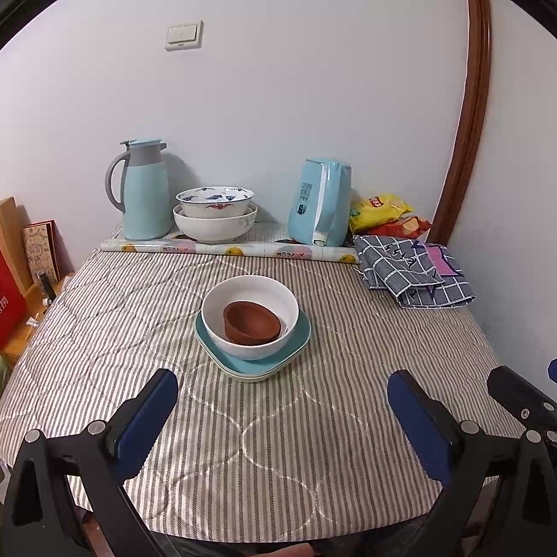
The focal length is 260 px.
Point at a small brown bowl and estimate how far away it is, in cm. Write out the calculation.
Position in the image: (250, 322)
Opposite edges: (223, 323), (281, 323)
Apparent size = 281 - 223 = 58 px
Physical size ≈ 7.3 cm
Depth = focal length · physical size / apparent size = 260 · 7.3 / 58 = 32.7 cm
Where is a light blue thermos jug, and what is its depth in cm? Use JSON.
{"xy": [144, 191], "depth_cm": 49.5}
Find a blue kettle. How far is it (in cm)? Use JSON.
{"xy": [323, 202], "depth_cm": 48.7}
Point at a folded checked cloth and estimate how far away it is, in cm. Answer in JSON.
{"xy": [411, 272], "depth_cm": 49.2}
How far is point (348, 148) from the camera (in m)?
0.598
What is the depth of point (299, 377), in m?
0.342
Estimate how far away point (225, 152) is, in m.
0.580
